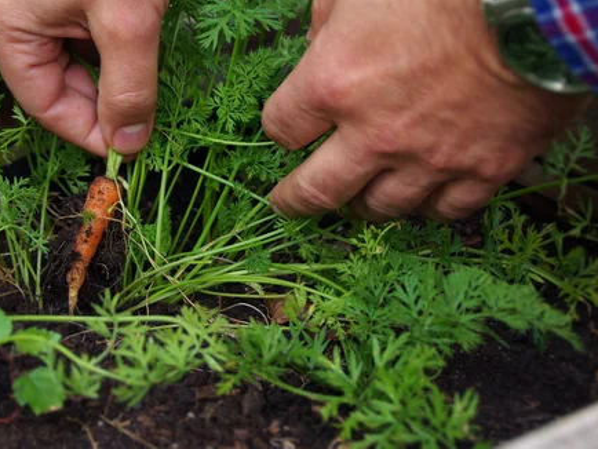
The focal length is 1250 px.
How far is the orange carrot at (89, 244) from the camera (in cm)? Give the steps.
Endpoints: (116, 180), (68, 311)
True size ≈ 5.6 cm
Size in pixels = √((116 - 68)² + (311 - 180)²) = 140 px
Depth = focal length · true size / size in pixels = 1250 · 5.6 / 140 = 50.0 cm
